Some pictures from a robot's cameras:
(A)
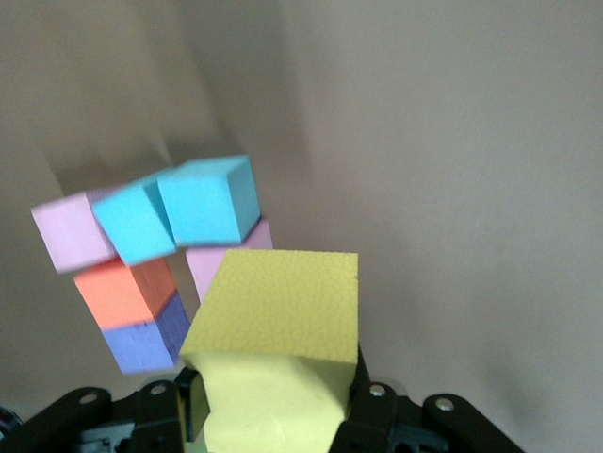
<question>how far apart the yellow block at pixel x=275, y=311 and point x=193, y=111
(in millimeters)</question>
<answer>The distance is about 252 millimetres.</answer>
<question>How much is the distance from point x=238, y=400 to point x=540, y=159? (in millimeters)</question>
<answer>I'd say 289 millimetres.</answer>
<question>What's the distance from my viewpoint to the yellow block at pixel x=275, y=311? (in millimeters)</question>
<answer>I'd estimate 129 millimetres.</answer>
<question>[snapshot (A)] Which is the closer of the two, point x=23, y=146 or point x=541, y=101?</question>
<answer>Point x=541, y=101.</answer>
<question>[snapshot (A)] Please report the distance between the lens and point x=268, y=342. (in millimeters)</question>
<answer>Estimated at 119 millimetres.</answer>
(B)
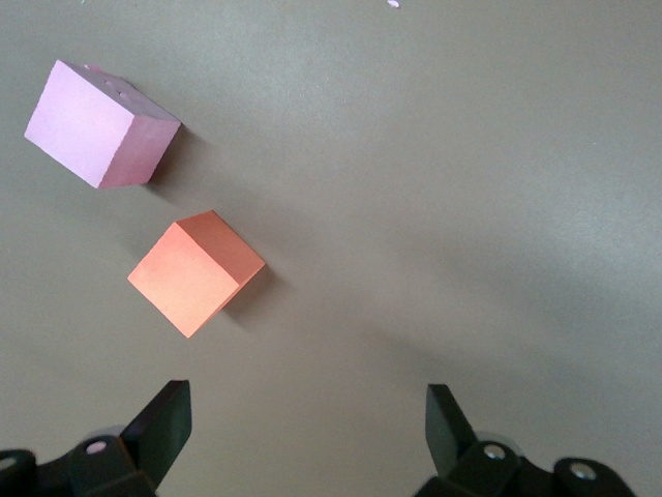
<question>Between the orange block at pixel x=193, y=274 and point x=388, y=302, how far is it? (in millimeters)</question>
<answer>149 millimetres</answer>
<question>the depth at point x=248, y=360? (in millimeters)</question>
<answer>I'd estimate 352 millimetres.</answer>
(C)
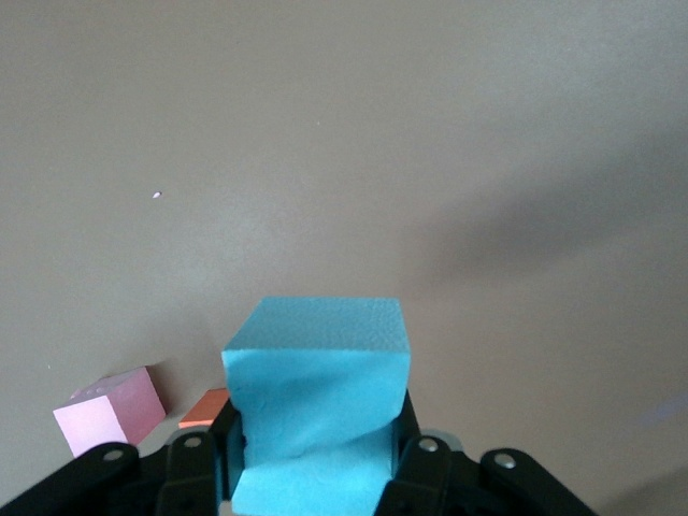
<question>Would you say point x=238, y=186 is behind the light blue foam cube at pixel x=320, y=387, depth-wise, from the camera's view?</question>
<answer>yes</answer>
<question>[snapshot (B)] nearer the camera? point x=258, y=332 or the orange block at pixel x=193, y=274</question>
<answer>Pretty sure it's the orange block at pixel x=193, y=274.</answer>
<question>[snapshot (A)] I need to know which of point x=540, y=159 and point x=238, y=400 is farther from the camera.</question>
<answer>The more distant is point x=540, y=159.</answer>
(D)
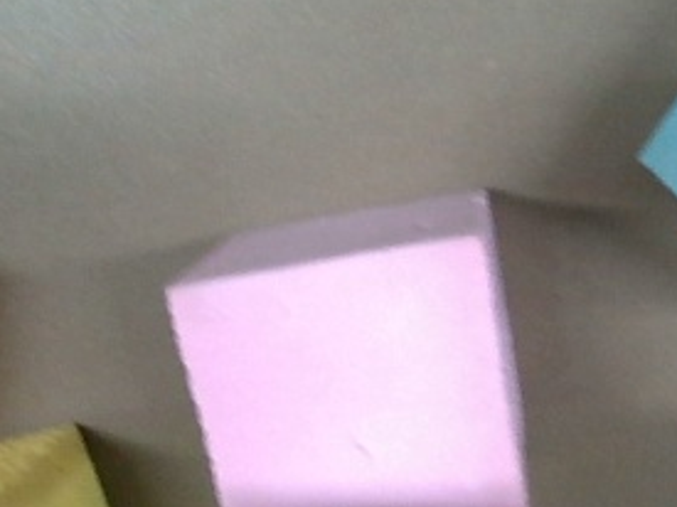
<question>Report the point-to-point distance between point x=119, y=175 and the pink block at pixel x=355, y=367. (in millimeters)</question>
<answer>It comes to 95 millimetres.</answer>
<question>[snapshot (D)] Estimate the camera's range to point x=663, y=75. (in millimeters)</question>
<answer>The camera is 221 millimetres from point x=663, y=75.</answer>
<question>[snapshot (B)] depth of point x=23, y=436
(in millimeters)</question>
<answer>Estimated at 408 millimetres.</answer>
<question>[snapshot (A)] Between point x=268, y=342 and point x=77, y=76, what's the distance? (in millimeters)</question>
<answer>Around 336 millimetres, point to point.</answer>
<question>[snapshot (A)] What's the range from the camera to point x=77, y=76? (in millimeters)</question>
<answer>Approximately 329 millimetres.</answer>
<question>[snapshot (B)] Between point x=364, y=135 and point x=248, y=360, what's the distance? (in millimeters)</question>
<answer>Somewhere around 213 millimetres.</answer>
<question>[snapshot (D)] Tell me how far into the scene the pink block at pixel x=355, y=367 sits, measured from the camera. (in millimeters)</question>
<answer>Somewhere near 188 millimetres.</answer>
